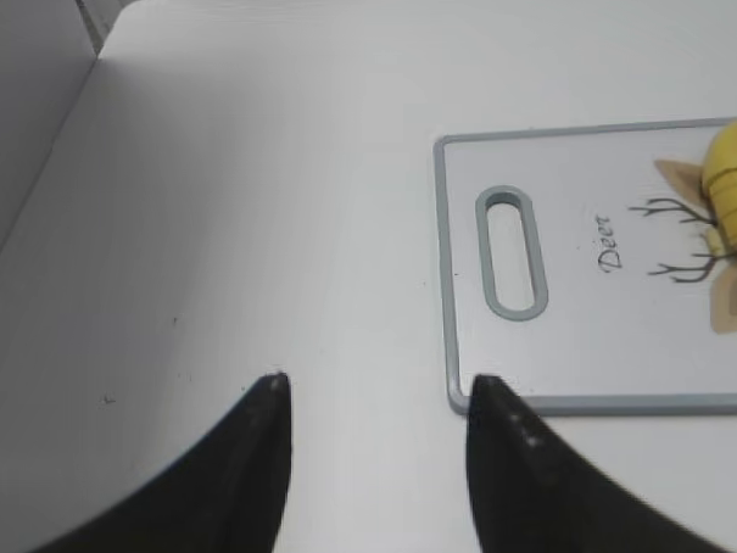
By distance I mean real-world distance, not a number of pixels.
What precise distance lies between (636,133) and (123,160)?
1.345ft

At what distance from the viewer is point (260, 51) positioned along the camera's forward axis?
568 millimetres

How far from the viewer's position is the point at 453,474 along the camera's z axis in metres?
0.33

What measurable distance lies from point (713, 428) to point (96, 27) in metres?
0.64

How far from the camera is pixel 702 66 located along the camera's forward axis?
0.50 m

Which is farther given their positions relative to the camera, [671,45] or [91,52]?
[91,52]

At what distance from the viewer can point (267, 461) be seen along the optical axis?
0.10m

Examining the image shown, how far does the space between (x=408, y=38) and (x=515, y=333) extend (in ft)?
1.06

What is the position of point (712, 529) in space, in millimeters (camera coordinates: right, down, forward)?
(172, 126, 307)

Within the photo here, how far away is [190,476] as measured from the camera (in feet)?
0.27

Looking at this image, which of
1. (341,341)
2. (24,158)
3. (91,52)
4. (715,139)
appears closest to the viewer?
(341,341)

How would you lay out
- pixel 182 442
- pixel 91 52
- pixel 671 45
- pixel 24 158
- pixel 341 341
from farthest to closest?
pixel 91 52 > pixel 671 45 > pixel 24 158 > pixel 341 341 > pixel 182 442

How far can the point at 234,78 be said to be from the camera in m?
0.55

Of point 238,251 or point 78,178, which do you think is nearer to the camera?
point 238,251

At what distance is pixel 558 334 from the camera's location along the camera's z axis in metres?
0.37

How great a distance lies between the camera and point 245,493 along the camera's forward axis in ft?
0.28

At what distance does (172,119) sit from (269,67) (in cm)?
10.3

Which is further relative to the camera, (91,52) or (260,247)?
(91,52)

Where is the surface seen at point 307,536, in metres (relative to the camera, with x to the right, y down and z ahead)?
(-0.032, 0.136, 0.321)

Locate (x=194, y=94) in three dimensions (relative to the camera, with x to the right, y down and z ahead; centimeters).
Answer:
(-15.8, -16.5, 53.9)

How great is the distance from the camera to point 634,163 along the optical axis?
1.441 ft

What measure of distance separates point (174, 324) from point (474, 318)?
7.78 inches

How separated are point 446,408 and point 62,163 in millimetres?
378
